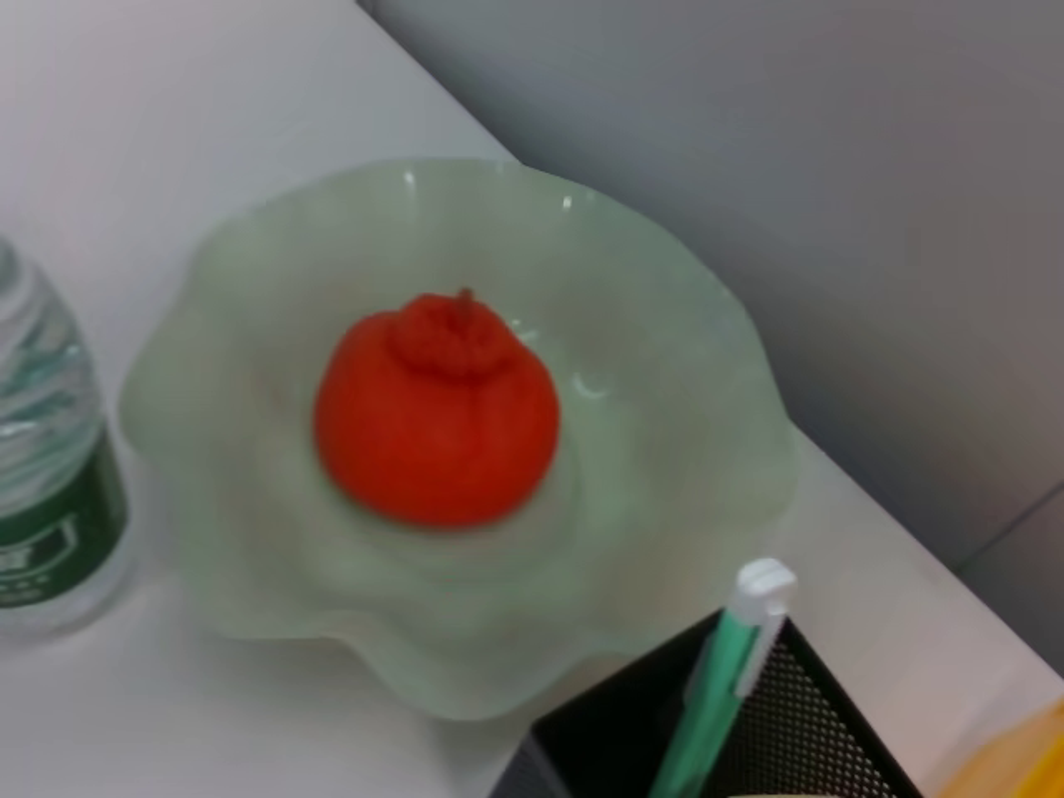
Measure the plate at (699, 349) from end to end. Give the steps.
Actual span ≈ 21.6 cm
Endpoints: (176, 546), (751, 319)
Span in the image = sqrt((751 - 176)^2 + (546 - 319)^2) = 618 px
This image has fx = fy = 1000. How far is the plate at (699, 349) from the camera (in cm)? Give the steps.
Distance from the camera = focal length * actual span / span in the image = 1000 * 21.6 / 618 = 35.0 cm
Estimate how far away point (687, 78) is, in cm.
40.6
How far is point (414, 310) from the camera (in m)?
0.33
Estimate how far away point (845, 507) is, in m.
0.41
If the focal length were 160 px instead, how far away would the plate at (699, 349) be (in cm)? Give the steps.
Distance from the camera = focal length * actual span / span in the image = 160 * 21.6 / 618 = 5.6 cm
